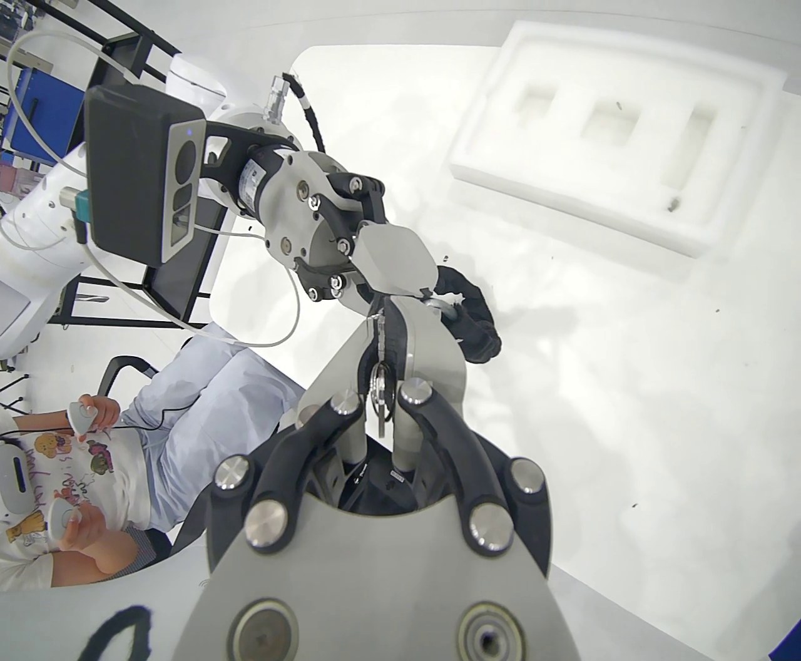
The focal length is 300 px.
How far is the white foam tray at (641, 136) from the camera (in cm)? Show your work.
Physical size ≈ 20.6 cm
Opposite edges: (585, 218), (645, 36)
Apparent size = √((645 - 585)² + (218 - 36)²) = 192 px
Distance from the camera = focal length · physical size / apparent size = 300 · 20.6 / 192 = 32.2 cm
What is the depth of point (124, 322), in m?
0.854
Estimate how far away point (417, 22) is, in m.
1.092
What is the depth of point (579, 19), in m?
0.865
